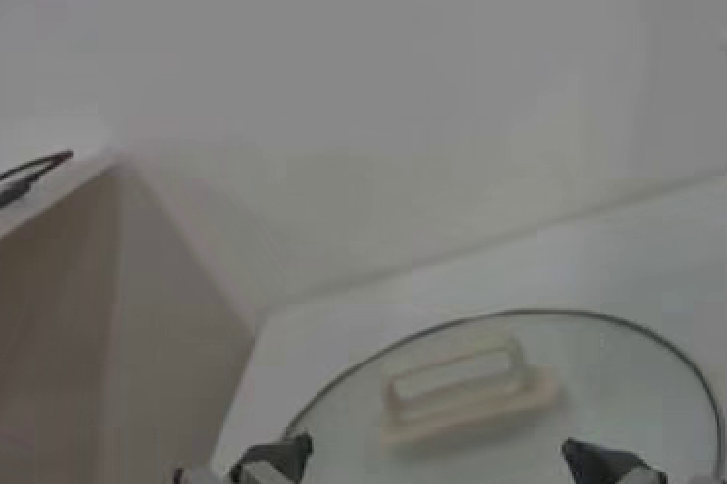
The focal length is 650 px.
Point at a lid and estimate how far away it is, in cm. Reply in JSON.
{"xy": [439, 426], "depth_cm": 36.4}
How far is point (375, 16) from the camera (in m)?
0.545
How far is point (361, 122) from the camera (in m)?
0.583
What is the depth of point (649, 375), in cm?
39.3
